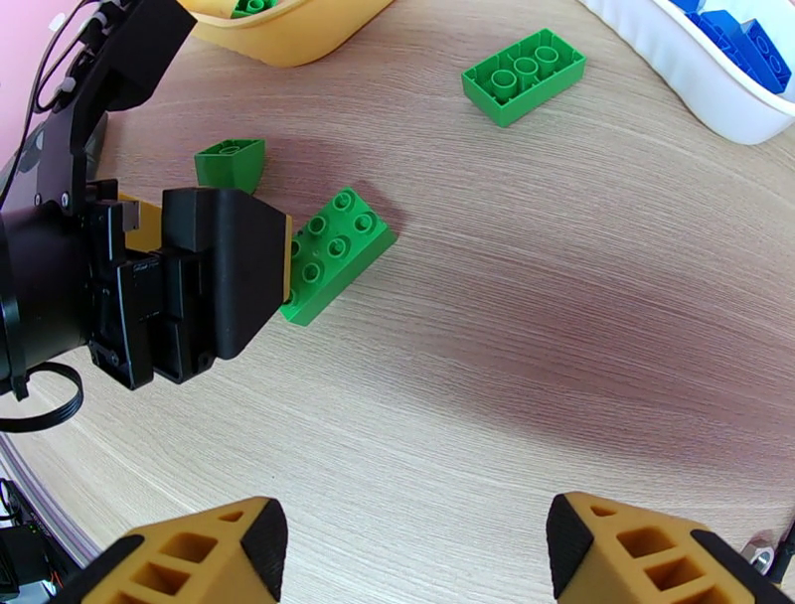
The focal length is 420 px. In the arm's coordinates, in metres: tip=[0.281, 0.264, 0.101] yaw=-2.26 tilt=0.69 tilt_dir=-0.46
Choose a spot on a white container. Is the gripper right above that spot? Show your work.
White container: at (721, 109)
Going straight down, the gripper lands at: (455, 462)
Offset right in the image ≈ 0.155 m
Offset up in the image ≈ 0.164 m
Image right, in the arm's axes = (cos(yaw), sin(yaw)) = (cos(-2.26), sin(-2.26)) = (-0.636, -0.772)
Image up, in the arm's axes = (-sin(yaw), cos(yaw)) = (0.772, -0.636)
Move = offset right × image right + offset up × image up = 0.155 × (-0.636, -0.772) + 0.164 × (0.772, -0.636) = (0.028, -0.224) m
New position = tip + move = (0.281, 0.264) + (0.028, -0.224) = (0.309, 0.040) m
Distance to move = √(0.028² + (-0.224)²) = 0.226 m
Lined up (within 0.02 m)? 0.226 ≥ 0.02, so no
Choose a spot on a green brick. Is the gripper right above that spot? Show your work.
Green brick: at (534, 70)
Going straight down, the gripper lands at: (455, 462)
Offset right in the image ≈ 0.053 m
Offset up in the image ≈ 0.194 m
Image right, in the arm's axes = (cos(yaw), sin(yaw)) = (cos(-2.26), sin(-2.26)) = (-0.636, -0.772)
Image up, in the arm's axes = (-sin(yaw), cos(yaw)) = (0.772, -0.636)
Move = offset right × image right + offset up × image up = 0.053 × (-0.636, -0.772) + 0.194 × (0.772, -0.636) = (0.116, -0.164) m
New position = tip + move = (0.281, 0.264) + (0.116, -0.164) = (0.397, 0.100) m
Distance to move = √(0.116² + (-0.164)²) = 0.201 m
Lined up (within 0.02 m)? 0.201 ≥ 0.02, so no
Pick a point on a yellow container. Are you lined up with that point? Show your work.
Yellow container: at (296, 32)
Going straight down, the gripper lands at: (455, 462)
Offset right in the image ≈ -0.078 m
Offset up in the image ≈ 0.230 m
Image right, in the arm's axes = (cos(yaw), sin(yaw)) = (cos(-2.26), sin(-2.26)) = (-0.636, -0.772)
Image up, in the arm's axes = (-sin(yaw), cos(yaw)) = (0.772, -0.636)
Move = offset right × image right + offset up × image up = -0.078 × (-0.636, -0.772) + 0.230 × (0.772, -0.636) = (0.227, -0.086) m
New position = tip + move = (0.281, 0.264) + (0.227, -0.086) = (0.508, 0.178) m
Distance to move = √(0.227² + (-0.086)²) = 0.243 m
Lined up (within 0.02 m)? 0.243 ≥ 0.02, so no
